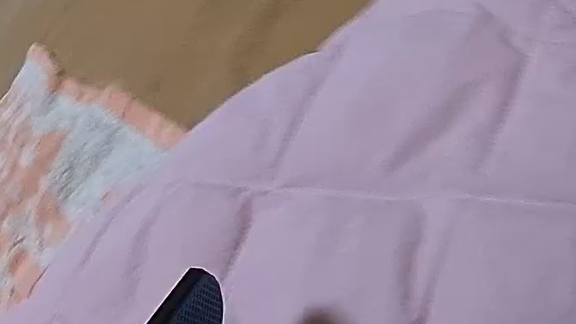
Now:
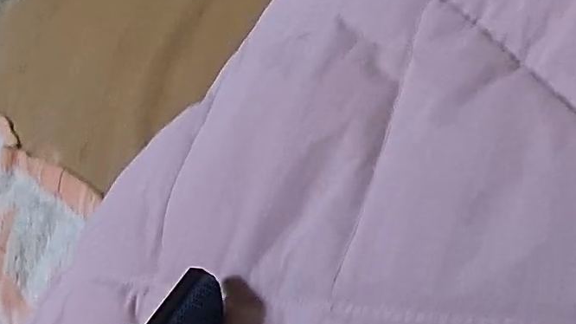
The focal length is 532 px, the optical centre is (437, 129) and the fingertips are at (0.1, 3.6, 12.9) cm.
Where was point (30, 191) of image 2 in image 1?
[87, 113]
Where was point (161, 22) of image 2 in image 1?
out of view
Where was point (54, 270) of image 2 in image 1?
[110, 188]
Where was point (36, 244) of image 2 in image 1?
[90, 162]
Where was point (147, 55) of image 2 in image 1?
[245, 10]
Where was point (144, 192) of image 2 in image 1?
[264, 114]
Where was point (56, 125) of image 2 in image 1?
[117, 60]
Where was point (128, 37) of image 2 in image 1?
out of view
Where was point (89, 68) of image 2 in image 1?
[168, 13]
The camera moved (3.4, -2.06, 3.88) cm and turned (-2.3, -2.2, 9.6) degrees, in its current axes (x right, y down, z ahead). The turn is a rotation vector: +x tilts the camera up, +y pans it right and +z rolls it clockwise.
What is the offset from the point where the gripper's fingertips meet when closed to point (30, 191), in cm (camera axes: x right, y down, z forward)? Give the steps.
In image 1: (87, 113)
Lens distortion: too large to triangulate
Depth ≈ 23.1 cm
Right of the camera ≈ -22.7 cm
Down from the camera ≈ 3.4 cm
Offset = (right, down, depth) − fingertips = (-22.7, 3.4, 23.1) − (0.1, 3.6, 12.9) = (-22.8, -0.2, 10.2) cm
Between the fingers? no
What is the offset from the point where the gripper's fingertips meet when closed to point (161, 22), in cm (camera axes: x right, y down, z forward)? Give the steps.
In image 1: out of view, so can't triangulate
Depth ≈ 22.4 cm
Right of the camera ≈ -13.1 cm
Down from the camera ≈ -5.1 cm
Offset = (right, down, depth) − fingertips = (-13.1, -5.1, 22.4) − (0.1, 3.6, 12.9) = (-13.2, -8.7, 9.5) cm
Between the fingers? no
